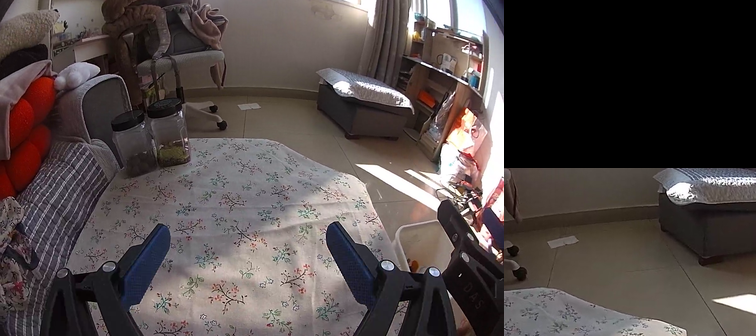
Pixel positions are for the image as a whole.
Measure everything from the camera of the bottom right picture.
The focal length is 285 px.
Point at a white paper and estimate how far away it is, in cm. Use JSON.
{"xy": [563, 242], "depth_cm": 155.4}
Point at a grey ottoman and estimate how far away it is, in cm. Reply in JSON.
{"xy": [726, 216], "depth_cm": 117.7}
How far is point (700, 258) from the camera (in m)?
1.27
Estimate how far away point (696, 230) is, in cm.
124.8
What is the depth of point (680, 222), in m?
1.40
